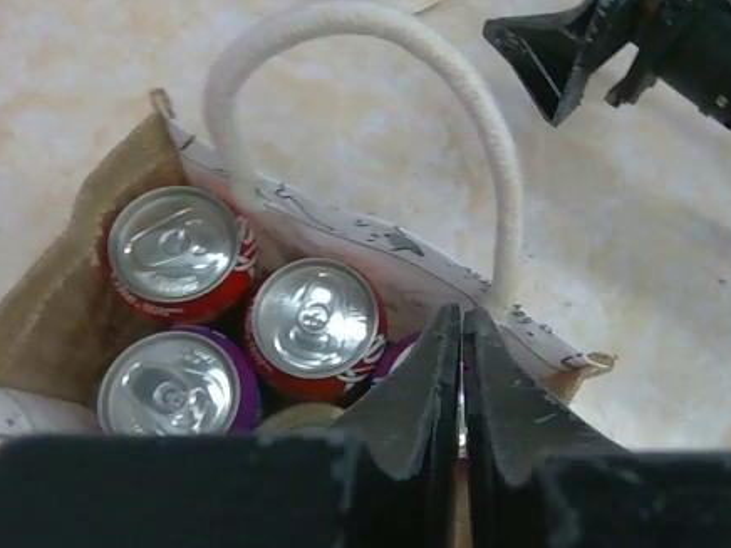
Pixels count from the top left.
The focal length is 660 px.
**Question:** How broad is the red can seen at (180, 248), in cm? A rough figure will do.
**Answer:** Approx. 6 cm.

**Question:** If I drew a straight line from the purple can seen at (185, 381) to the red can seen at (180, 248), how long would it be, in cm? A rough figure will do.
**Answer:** Approx. 6 cm.

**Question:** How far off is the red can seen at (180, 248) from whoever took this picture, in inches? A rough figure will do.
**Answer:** Approx. 11 in.

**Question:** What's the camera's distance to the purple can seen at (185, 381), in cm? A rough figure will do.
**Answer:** Approx. 27 cm.

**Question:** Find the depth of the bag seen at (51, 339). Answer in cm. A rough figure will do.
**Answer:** Approx. 26 cm.

